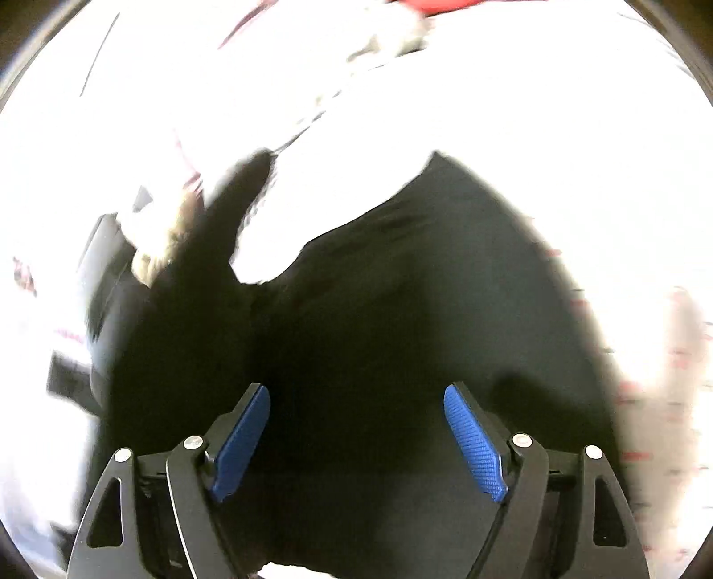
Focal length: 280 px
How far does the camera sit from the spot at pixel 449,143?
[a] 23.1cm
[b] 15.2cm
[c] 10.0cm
a
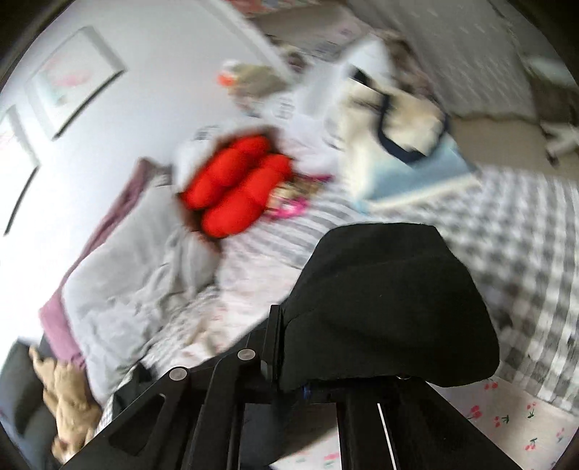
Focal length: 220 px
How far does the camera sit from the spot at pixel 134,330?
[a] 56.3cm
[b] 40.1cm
a
